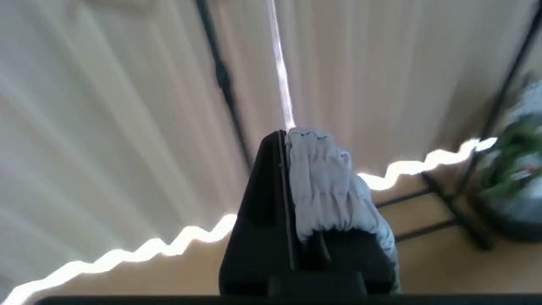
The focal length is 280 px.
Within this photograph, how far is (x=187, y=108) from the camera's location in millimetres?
822

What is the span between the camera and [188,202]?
1.106m

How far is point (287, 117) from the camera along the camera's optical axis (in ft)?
3.024

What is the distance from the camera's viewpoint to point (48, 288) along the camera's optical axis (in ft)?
4.124

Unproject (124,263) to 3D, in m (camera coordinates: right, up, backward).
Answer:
(-0.673, -0.507, -1.282)

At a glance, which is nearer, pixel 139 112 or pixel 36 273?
pixel 139 112

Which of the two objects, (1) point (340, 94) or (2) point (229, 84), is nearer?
(2) point (229, 84)

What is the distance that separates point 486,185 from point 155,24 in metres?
1.015

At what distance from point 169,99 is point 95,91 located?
184 mm

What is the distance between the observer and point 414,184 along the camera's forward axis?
49.44 inches

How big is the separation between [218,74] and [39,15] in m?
0.403

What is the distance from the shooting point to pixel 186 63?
0.722 meters

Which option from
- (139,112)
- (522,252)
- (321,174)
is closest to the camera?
(321,174)

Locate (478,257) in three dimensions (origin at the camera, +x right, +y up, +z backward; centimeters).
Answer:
(75.2, -37.2, -99.6)

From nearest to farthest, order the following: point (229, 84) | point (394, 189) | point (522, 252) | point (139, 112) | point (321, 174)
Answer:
point (321, 174) → point (229, 84) → point (139, 112) → point (522, 252) → point (394, 189)

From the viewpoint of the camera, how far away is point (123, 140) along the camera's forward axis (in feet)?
2.737

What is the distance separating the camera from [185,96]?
0.792 m

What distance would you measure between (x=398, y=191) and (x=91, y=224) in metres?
1.284

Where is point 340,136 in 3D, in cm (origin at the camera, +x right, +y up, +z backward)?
(26.8, 6.7, -105.2)

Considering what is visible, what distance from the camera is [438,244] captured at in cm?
105.1

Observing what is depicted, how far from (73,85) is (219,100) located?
0.369 meters

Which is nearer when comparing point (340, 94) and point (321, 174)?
point (321, 174)

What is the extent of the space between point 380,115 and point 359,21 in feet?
1.258
